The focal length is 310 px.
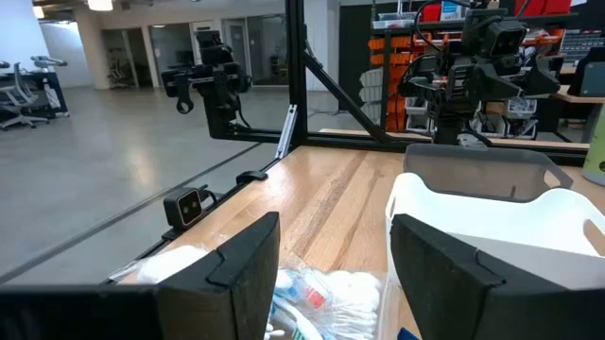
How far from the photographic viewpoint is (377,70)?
263.1 cm

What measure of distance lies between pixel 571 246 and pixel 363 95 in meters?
2.653

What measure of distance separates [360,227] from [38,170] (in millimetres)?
3761

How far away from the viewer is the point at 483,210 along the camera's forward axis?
1.232 ft

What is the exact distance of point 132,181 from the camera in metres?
2.643

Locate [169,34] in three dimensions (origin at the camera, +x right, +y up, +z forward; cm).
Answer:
(-217.4, 220.8, 488.2)

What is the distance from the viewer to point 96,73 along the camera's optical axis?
16.236 ft

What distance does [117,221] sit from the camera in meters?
2.059

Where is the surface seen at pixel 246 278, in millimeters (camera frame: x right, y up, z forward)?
(-13, -23, 66)

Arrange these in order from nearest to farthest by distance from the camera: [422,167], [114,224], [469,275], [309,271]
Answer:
[469,275] → [309,271] → [422,167] → [114,224]

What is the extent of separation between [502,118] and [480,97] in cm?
193.8

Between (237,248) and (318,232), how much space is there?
14.13 inches

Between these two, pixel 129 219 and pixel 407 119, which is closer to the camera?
pixel 129 219

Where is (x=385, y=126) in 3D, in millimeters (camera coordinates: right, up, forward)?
(718, 398, 2696)

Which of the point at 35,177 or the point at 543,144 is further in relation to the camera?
the point at 35,177

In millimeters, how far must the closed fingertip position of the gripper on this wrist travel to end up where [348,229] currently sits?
331

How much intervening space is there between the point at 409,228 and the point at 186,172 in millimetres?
2913

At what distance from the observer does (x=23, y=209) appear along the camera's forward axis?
2289 mm

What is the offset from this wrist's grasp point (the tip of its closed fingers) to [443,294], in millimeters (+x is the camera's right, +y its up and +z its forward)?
(23, -11, -38)

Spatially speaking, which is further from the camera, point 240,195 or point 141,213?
point 141,213

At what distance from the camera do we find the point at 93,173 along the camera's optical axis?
9.435ft

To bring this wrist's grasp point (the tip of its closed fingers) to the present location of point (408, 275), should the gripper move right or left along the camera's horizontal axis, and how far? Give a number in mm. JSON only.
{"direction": "right", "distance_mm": 20}

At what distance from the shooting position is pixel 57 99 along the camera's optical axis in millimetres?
4514

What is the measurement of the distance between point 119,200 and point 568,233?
2660 mm

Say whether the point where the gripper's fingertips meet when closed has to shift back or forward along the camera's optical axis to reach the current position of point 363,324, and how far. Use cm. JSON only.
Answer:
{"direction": "forward", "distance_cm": 15.8}

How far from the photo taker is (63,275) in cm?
157.6

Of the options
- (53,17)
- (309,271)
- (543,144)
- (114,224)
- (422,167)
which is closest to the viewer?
(309,271)
